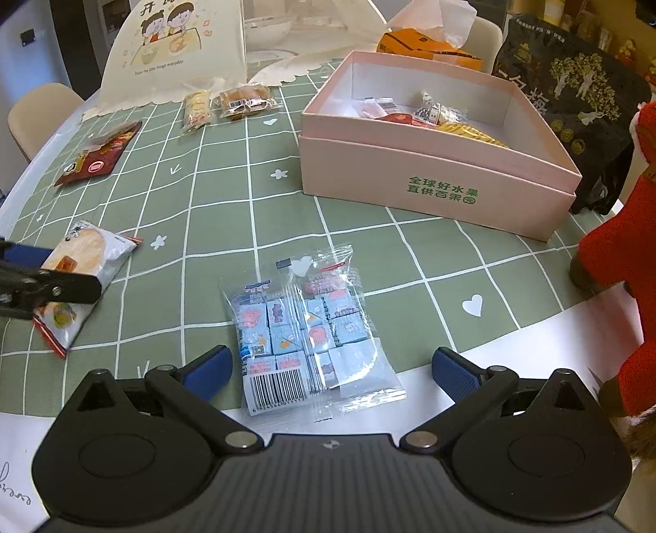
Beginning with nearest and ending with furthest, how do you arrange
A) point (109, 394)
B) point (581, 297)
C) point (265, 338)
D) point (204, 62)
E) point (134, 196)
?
point (109, 394)
point (265, 338)
point (581, 297)
point (134, 196)
point (204, 62)

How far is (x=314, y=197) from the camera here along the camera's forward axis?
0.728 ft

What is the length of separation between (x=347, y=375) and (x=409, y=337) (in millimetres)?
44

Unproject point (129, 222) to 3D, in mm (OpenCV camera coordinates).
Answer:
(-171, -46, 211)

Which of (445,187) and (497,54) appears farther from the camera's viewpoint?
(497,54)

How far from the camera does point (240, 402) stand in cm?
13.7

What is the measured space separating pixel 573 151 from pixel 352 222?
0.761 feet

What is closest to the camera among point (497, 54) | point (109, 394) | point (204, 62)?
point (109, 394)

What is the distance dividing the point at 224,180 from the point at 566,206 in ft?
0.890

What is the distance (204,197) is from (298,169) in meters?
0.081

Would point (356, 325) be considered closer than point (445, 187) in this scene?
Yes

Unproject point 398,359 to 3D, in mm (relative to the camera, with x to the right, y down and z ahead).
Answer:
(34, 42, 152)

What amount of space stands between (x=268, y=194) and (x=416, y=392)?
0.571 ft

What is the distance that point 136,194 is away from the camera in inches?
9.16

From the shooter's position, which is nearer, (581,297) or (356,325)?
(356,325)

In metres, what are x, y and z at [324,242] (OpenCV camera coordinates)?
(-0.006, -0.022, 0.196)

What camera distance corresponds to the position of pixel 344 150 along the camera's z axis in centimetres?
18.5

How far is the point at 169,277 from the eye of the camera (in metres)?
0.178

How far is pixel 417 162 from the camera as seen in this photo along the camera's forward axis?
0.180 m

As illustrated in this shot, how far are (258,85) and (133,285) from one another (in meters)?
0.308

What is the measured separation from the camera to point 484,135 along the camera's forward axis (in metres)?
0.230

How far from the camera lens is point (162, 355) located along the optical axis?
148mm

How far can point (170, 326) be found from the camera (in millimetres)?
159
